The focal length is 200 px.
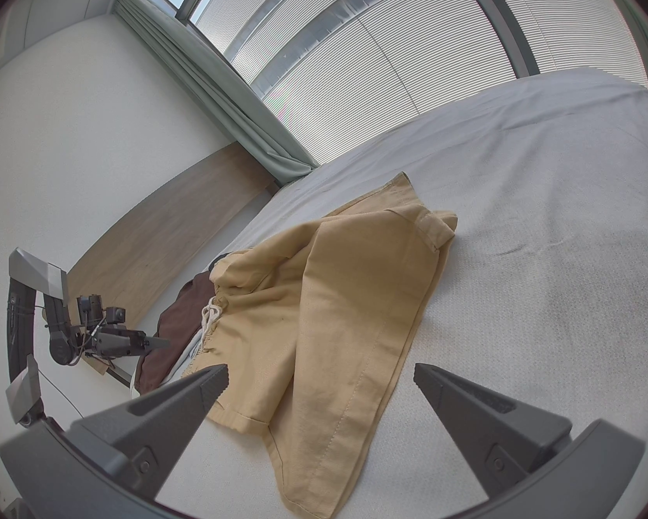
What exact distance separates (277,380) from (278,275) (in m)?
0.146

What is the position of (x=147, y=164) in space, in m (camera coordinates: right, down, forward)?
(-0.939, -0.519, 0.798)

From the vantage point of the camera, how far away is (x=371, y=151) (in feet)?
2.223

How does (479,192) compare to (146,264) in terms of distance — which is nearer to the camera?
(479,192)

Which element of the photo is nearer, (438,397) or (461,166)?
(438,397)

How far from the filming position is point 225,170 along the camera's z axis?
3.663 ft

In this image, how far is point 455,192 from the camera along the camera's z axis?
0.731 ft

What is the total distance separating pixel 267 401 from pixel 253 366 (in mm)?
49

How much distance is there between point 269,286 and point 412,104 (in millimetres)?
1256

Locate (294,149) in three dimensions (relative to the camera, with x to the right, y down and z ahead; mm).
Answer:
(-183, -685, 1162)

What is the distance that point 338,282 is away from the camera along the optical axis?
160 mm

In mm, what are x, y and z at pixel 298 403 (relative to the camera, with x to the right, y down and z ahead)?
(-17, 98, 118)

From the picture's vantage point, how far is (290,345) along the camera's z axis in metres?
0.170

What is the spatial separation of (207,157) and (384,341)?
53.59 inches

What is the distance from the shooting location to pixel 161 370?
0.331m

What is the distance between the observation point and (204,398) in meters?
0.064

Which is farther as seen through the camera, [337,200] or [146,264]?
[146,264]

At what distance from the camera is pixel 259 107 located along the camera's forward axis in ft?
3.251

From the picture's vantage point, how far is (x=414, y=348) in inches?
5.01

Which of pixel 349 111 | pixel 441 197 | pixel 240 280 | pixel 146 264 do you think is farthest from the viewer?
pixel 349 111

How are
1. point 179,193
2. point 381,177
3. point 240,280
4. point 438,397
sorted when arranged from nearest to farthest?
point 438,397
point 240,280
point 381,177
point 179,193

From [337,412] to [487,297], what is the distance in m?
0.129

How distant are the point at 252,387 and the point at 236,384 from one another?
0.074m
